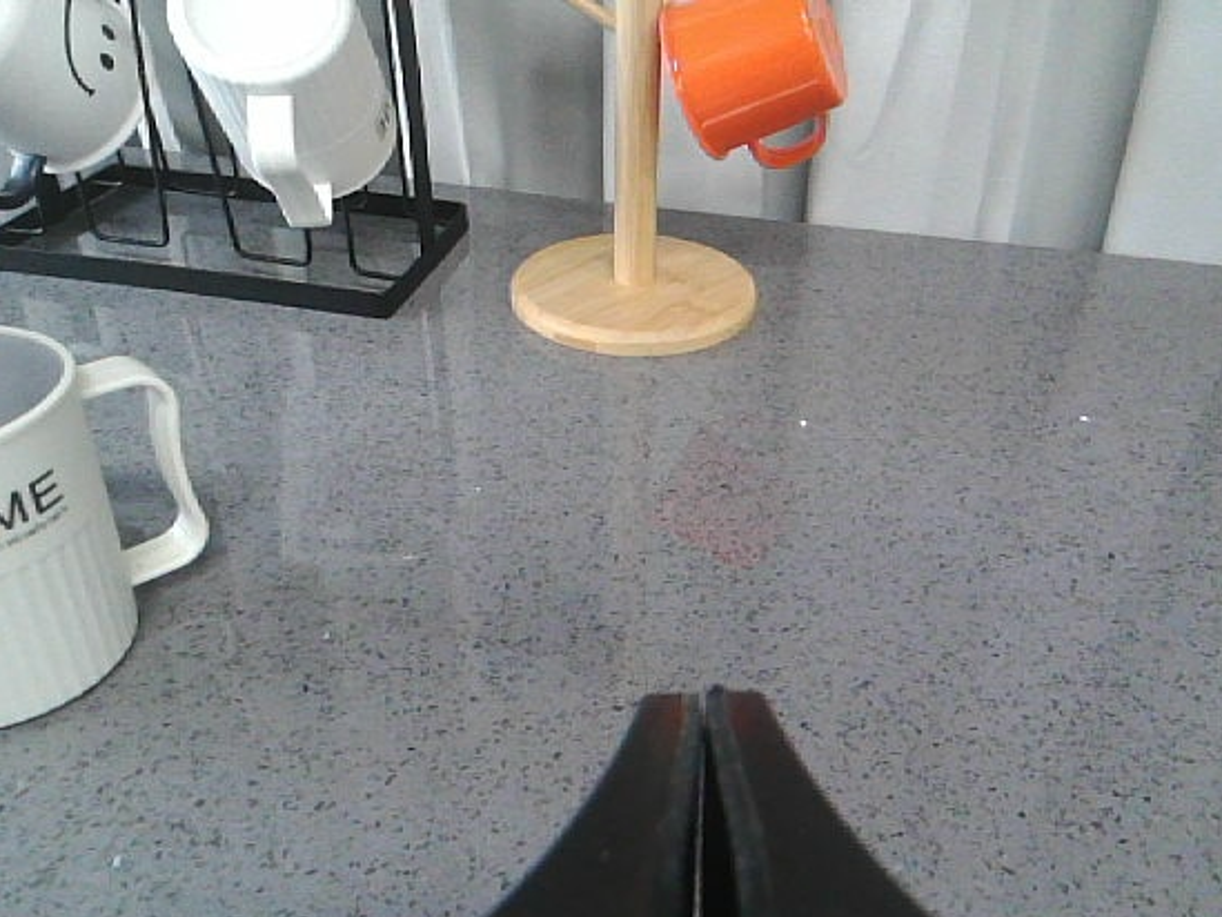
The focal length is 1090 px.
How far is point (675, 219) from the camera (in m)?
0.69
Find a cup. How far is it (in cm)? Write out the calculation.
Position in the image: (757, 65)
Edges: (675, 84), (844, 84)
Span in the image = 844 - 675 = 169 px
Real span ~ 7.7 cm
Distance from the camera = focal length * real span / span in the image = 1090 * 7.7 / 169 = 49.7 cm
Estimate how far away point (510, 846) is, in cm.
30.7
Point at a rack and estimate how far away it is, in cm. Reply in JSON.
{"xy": [150, 221], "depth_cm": 62.8}
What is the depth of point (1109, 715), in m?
0.36
